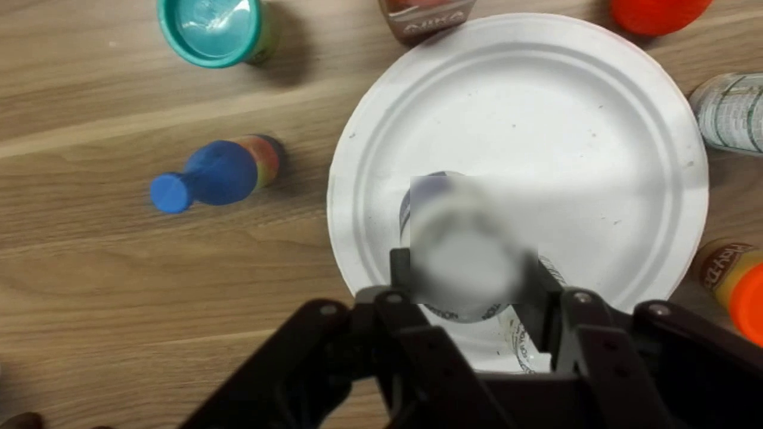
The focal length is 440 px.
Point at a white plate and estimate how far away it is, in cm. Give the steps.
Position in the image: (528, 99)
Edges: (337, 146), (706, 170)
Size in the image = √((706 - 337)² + (170 - 146)²) = 370 px
True size ≈ 20.7 cm
Depth = focal length · true size / size in the image = 440 · 20.7 / 370 = 24.6 cm
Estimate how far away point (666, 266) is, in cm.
26.1
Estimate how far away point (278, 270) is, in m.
0.31
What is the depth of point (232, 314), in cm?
31.9
